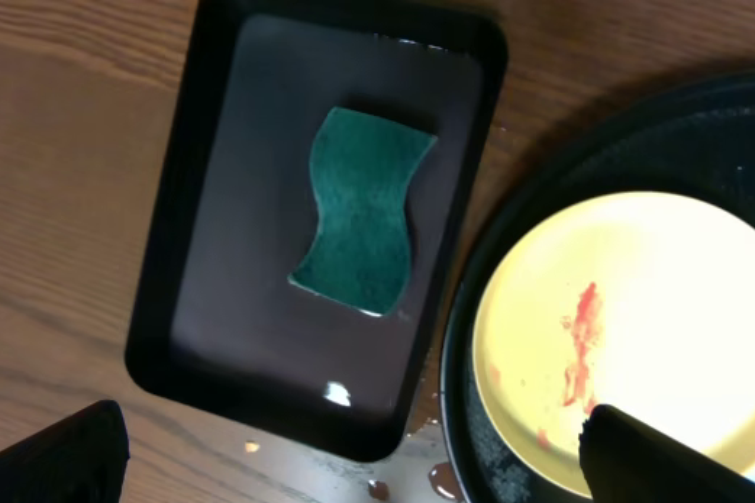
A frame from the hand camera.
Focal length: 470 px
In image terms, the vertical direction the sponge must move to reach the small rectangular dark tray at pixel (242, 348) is down.
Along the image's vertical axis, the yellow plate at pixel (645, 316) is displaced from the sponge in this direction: down.
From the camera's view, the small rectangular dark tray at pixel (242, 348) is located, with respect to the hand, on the left.
